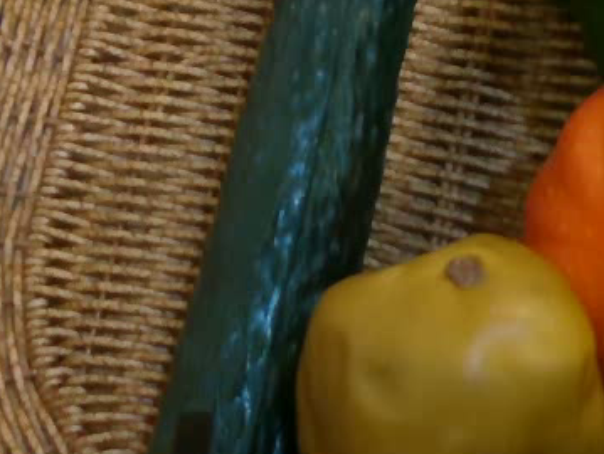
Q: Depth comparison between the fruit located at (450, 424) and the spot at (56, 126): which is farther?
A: The spot at (56, 126)
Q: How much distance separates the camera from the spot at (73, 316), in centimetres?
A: 27.6 centimetres
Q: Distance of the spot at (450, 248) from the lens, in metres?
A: 0.198 metres
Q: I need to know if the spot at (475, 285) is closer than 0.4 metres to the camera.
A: Yes
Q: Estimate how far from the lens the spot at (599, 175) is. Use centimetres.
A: 21.7 centimetres
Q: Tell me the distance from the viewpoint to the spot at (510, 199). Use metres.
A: 0.278 metres
